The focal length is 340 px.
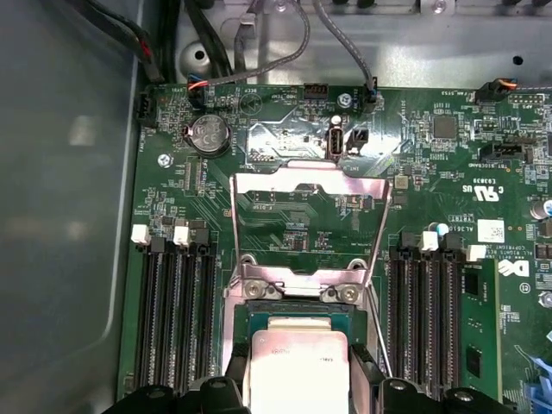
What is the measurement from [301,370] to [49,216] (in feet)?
0.381

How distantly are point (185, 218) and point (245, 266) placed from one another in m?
0.041

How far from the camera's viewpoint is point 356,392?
0.134m

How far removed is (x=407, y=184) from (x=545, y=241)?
74 millimetres

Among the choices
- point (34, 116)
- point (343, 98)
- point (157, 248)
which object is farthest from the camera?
point (343, 98)

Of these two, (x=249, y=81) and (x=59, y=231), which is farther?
(x=249, y=81)

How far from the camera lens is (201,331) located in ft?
0.557

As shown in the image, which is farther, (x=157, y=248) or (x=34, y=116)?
(x=157, y=248)

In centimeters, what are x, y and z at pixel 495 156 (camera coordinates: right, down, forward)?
(11.0, -2.7, 16.8)

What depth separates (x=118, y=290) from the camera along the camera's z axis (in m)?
0.172

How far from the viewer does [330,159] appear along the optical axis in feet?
0.567

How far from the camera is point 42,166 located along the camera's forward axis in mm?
120

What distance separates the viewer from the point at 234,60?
205mm

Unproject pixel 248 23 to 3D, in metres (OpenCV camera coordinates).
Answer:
(-0.016, -0.112, 0.202)

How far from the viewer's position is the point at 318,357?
14.7 cm

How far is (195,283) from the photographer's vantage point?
0.173 metres

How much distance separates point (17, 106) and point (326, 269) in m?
0.137

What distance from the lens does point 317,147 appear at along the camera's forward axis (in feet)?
0.591

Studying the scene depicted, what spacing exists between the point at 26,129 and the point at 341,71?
0.158 m

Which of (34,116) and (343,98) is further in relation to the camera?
(343,98)

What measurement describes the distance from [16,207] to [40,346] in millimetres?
52

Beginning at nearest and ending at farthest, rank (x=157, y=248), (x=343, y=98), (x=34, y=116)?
1. (x=34, y=116)
2. (x=157, y=248)
3. (x=343, y=98)

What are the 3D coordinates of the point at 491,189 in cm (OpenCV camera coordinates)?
(11.1, -1.1, 17.3)
